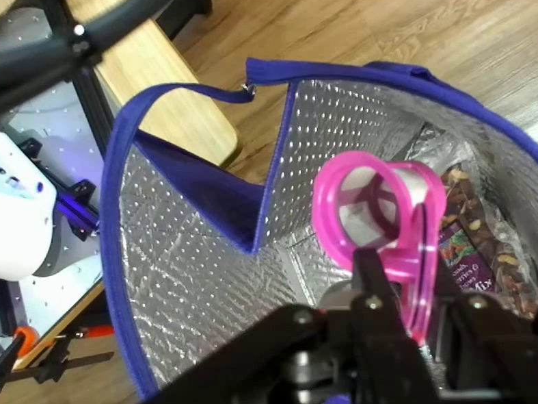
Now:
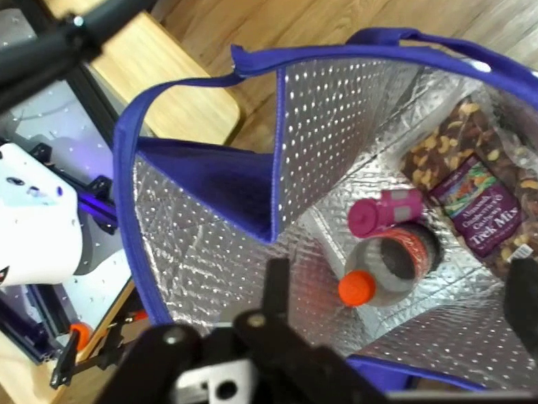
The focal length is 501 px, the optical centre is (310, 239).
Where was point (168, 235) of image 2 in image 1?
[146, 233]
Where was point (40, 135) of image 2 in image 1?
[33, 130]
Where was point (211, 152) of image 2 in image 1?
[204, 165]
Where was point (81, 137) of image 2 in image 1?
[74, 139]
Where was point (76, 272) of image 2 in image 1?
[37, 272]
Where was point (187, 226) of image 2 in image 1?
[166, 230]
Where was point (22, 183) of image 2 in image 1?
[3, 171]
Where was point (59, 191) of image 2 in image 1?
[39, 187]
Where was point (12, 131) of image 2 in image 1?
[5, 122]
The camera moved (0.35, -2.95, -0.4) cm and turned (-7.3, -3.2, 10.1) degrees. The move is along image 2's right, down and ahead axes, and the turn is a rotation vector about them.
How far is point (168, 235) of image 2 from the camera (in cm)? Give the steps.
Same point in image 1: (146, 233)
Lens distortion: small
Corrected for the turn = (146, 233) rotated by (7.3, 3.2, -10.1) degrees = (171, 196)
Shift in y = 196 - 235 = -39 px
Pixels from centre = 196 - 239 = -43 px
Depth = (focal length · move down - pixels from centre · move ahead) / shift = (501 · (-2.95) - (-43) · (-0.4)) / (-39) = (-1477.95 - 17.2) / (-39) = -1495.15 / (-39) = 38.3 cm
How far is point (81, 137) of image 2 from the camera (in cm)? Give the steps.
Same point in image 1: (74, 139)
Lens distortion: small
Corrected for the turn = (74, 139) rotated by (7.3, 3.2, -10.1) degrees = (82, 116)
Shift in y = 116 - 137 = -21 px
Pixels from centre = 116 - 239 = -123 px
Depth = (focal length · move down - pixels from centre · move ahead) / shift = (501 · (-2.95) - (-123) · (-0.4)) / (-21) = (-1477.95 - 49.2) / (-21) = -1527.15 / (-21) = 72.7 cm
